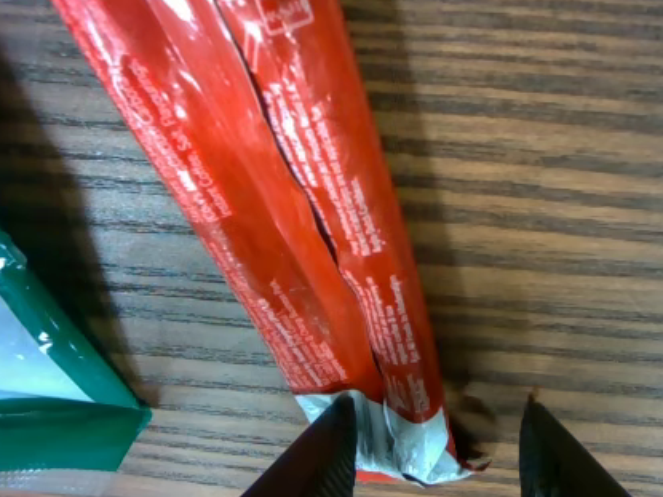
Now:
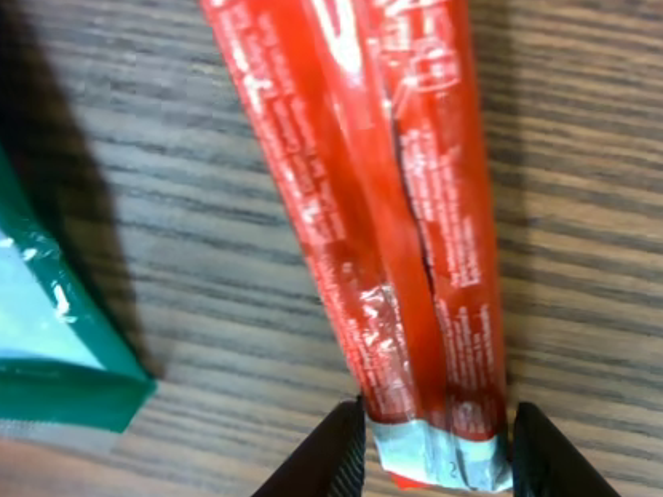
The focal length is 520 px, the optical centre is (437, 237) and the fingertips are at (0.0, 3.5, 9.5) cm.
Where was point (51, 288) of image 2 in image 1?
[21, 308]
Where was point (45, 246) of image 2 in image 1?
[6, 254]
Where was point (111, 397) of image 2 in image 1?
[99, 433]
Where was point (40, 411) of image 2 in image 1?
[20, 459]
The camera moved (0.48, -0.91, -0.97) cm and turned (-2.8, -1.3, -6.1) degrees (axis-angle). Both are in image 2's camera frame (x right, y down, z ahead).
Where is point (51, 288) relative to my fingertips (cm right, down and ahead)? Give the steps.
Match in image 1: (21, 308)
Lens distortion: small
With the camera's turn undone = (21, 308) rotated by (2.8, 1.3, 6.1) degrees = (38, 238)
Parallax in y = 238 - 288 = -50 px
Pixels from centre = 238 - 237 = 1 px
Depth = (focal length * move down - pixels from centre * move ahead) / parallax = (520 * (-0.91) - 1 * (-0.97)) / (-50) = (-473.2 - (-0.97)) / (-50) = -472.23 / (-50) = 9.4 cm
Right of the camera = (x - centre x) * depth / focal length = (51 - 437) * 9.4 / 520 = -7.0 cm
Down from the camera = (y - centre y) * depth / focal length = (288 - 237) * 9.4 / 520 = 0.9 cm
From the fingertips = (right, down, depth) - fingertips = (-7.0, 0.9, 9.4) - (0.0, 3.5, 9.5) = (-7.0, -2.6, -0.1) cm
Would closing now pinch that exact spot? no
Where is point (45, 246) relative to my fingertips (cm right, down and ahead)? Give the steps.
Match in image 1: (6, 254)
Lens distortion: small
With the camera's turn undone = (6, 254) rotated by (2.8, 1.3, 6.1) degrees = (27, 184)
Parallax in y = 184 - 246 = -62 px
Pixels from centre = 184 - 237 = -53 px
Depth = (focal length * move down - pixels from centre * move ahead) / parallax = (520 * (-0.91) - (-53) * (-0.97)) / (-62) = (-473.2 - 51.41) / (-62) = -524.61 / (-62) = 8.5 cm
Right of the camera = (x - centre x) * depth / focal length = (45 - 437) * 8.5 / 520 = -6.4 cm
Down from the camera = (y - centre y) * depth / focal length = (246 - 237) * 8.5 / 520 = 0.1 cm
From the fingertips = (right, down, depth) - fingertips = (-6.4, 0.1, 8.5) - (0.0, 3.5, 9.5) = (-6.4, -3.4, -1.0) cm
Would closing now pinch that exact spot? no
